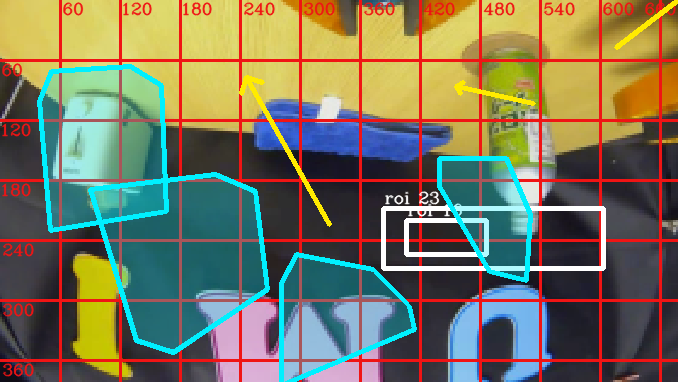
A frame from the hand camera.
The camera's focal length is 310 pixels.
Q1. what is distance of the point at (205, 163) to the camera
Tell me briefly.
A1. Roughly 59.1 centimeters from the viewpoint.

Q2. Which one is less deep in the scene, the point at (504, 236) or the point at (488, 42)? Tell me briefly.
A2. the point at (488, 42)

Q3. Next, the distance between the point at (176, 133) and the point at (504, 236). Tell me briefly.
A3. Estimated: 80.7 centimeters.

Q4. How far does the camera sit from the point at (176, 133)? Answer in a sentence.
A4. The depth is 59.8 centimeters.

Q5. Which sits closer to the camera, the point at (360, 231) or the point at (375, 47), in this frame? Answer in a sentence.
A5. The point at (375, 47) is the nearer one.

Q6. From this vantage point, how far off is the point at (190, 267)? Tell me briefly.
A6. 51.4 centimeters.

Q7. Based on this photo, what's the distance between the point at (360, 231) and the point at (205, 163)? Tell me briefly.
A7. Around 35.9 centimeters.

